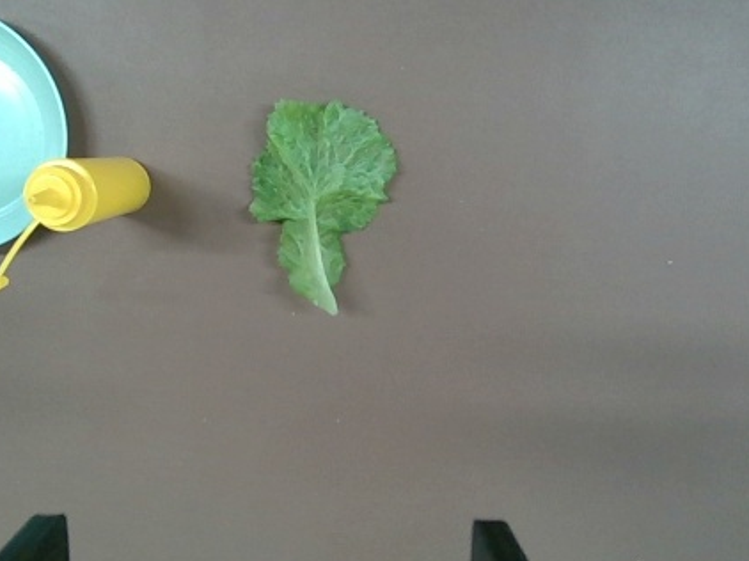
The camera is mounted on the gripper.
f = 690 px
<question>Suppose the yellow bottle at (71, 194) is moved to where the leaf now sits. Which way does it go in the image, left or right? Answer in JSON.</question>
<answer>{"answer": "right"}</answer>
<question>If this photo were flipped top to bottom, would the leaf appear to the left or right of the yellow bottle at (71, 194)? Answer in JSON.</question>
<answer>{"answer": "right"}</answer>
